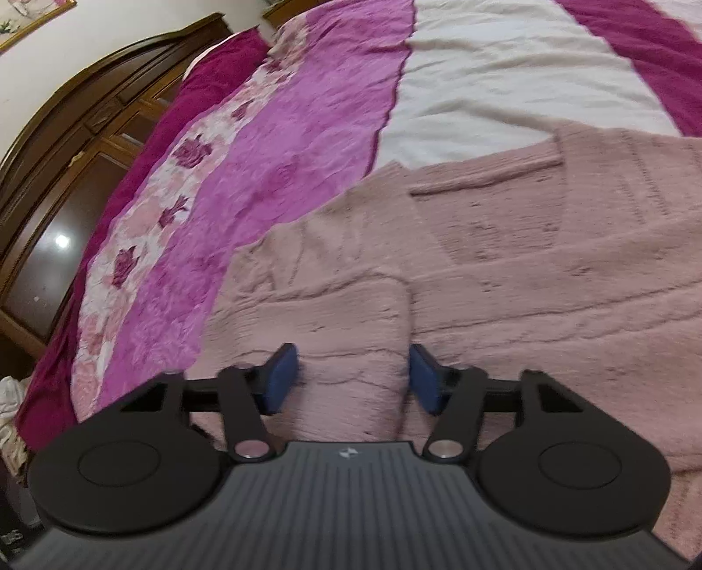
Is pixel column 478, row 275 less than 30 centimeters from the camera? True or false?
True.
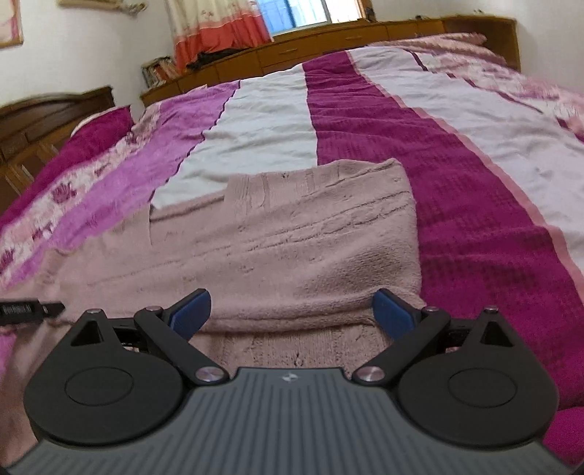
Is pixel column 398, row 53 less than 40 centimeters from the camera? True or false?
False.
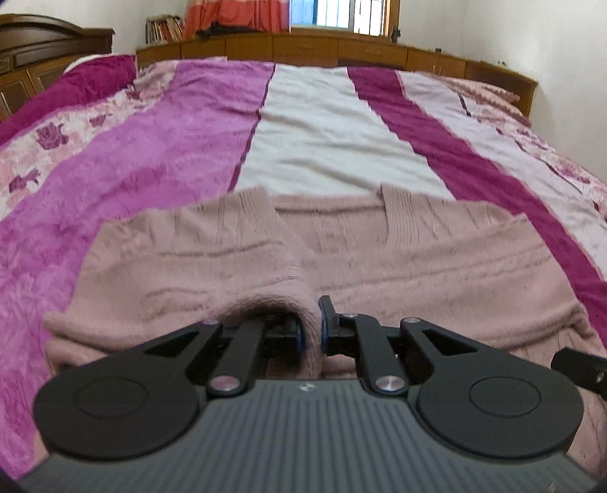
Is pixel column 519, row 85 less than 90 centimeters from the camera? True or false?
False.
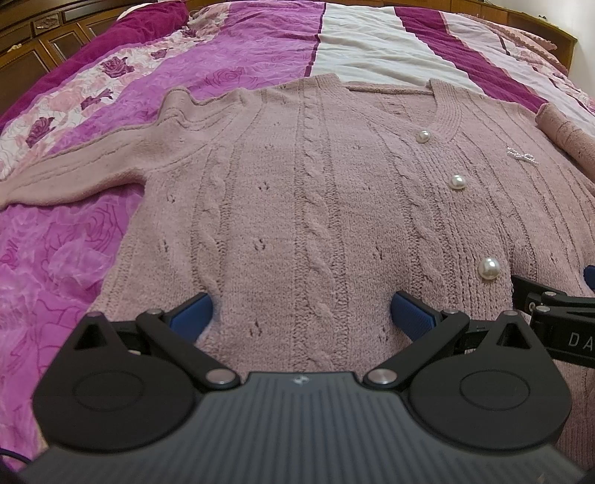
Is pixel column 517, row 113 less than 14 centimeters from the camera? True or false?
False.
